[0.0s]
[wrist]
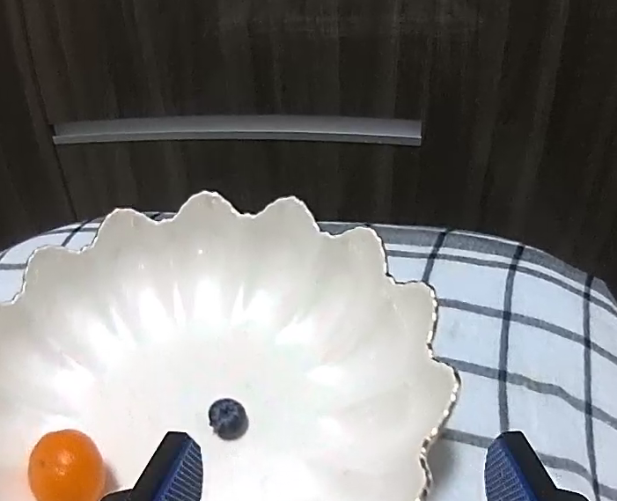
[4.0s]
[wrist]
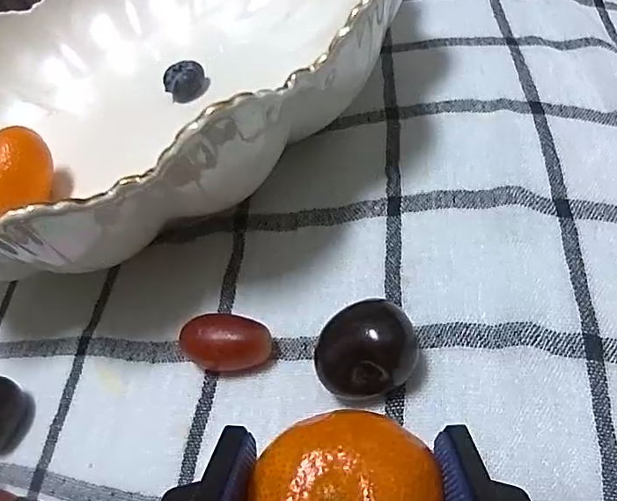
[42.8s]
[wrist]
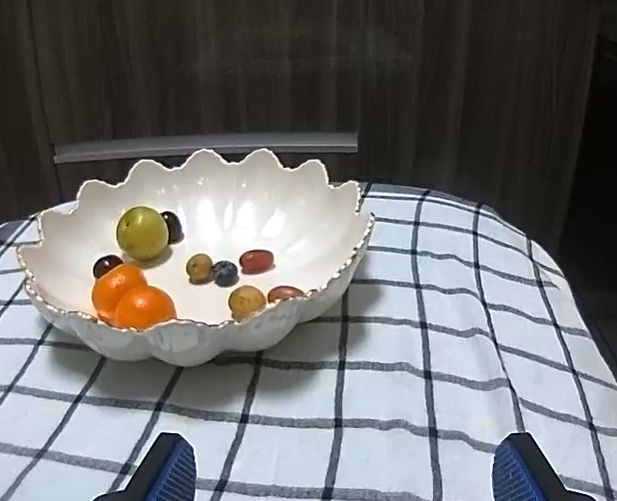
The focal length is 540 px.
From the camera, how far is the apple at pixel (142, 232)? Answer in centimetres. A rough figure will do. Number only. 46
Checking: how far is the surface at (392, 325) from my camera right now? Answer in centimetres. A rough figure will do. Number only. 40
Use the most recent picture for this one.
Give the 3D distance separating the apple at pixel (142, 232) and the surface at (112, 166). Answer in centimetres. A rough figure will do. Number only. 58
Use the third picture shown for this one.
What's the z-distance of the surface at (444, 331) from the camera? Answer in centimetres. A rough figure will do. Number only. 39
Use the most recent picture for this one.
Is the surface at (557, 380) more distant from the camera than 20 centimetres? yes
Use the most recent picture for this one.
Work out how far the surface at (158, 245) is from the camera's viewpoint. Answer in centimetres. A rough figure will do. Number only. 47
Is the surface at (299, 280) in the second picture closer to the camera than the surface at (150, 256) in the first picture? yes
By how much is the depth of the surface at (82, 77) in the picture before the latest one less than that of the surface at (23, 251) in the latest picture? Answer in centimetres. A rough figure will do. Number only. 7
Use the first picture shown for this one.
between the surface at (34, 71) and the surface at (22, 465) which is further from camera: surface at (34, 71)
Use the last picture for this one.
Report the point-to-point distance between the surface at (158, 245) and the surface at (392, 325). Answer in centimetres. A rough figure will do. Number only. 22
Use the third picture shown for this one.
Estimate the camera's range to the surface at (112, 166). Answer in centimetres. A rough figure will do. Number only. 97
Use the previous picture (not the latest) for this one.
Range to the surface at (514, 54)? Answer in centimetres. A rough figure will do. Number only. 22
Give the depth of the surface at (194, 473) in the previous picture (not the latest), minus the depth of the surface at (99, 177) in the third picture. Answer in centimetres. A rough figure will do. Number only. -84
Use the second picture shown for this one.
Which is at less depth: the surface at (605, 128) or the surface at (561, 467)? surface at (561, 467)
